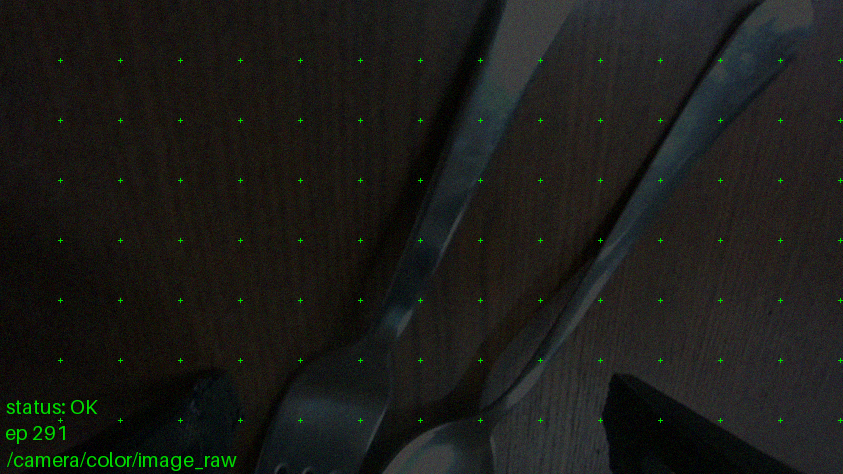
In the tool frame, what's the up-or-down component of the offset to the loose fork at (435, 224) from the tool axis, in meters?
0.035 up
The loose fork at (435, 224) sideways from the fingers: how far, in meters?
0.004 right
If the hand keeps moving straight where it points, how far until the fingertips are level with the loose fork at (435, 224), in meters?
0.014
